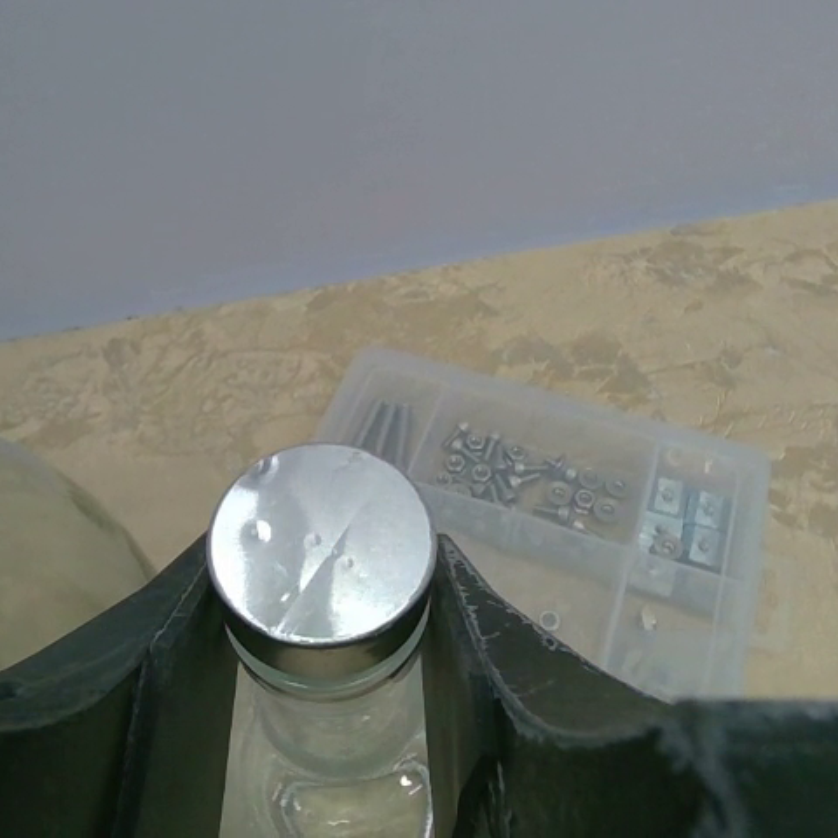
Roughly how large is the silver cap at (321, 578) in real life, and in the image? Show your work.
Physical size ≈ 3.5 cm
Edges: (321, 444), (321, 683)
Size in the image = 683 - 444 = 239 px
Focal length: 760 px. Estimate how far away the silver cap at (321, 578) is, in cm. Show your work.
Distance from the camera = focal length * physical size / size in the image = 760 * 3.5 / 239 = 11.1 cm
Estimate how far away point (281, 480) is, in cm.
11.3
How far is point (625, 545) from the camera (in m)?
0.32
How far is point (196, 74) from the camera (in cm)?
36.6
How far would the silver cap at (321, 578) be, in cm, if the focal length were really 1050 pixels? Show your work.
Distance from the camera = focal length * physical size / size in the image = 1050 * 3.5 / 239 = 15.4 cm
